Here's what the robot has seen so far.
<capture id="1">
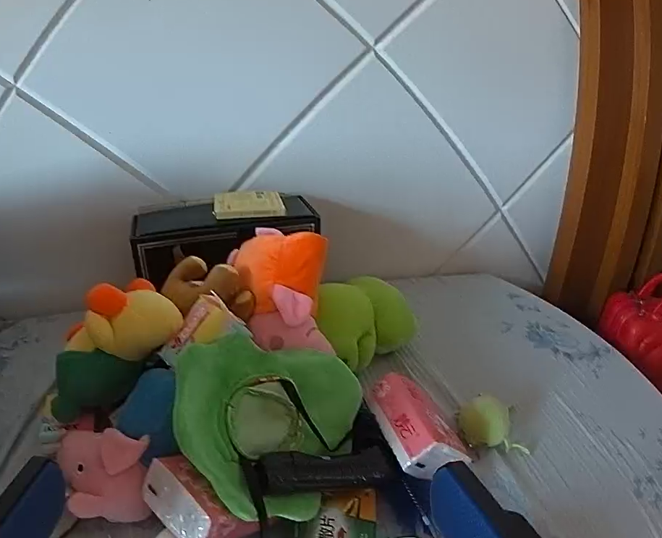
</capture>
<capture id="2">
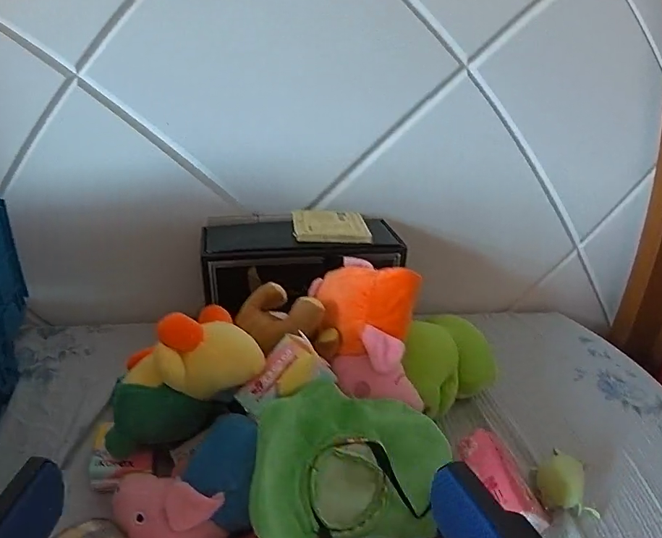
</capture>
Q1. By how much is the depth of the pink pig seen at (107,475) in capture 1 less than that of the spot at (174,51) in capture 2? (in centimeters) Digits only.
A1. 22.7

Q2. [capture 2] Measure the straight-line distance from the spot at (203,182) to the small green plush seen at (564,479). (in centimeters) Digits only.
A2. 64.9

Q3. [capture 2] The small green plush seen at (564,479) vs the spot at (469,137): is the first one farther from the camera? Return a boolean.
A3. False

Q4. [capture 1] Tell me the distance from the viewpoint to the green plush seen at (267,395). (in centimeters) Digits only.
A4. 43.0

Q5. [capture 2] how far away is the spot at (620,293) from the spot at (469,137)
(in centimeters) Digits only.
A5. 56.3

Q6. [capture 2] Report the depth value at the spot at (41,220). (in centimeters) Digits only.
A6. 64.1

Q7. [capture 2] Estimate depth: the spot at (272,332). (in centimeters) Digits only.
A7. 46.5

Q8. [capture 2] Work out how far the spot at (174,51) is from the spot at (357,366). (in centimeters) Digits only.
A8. 50.7

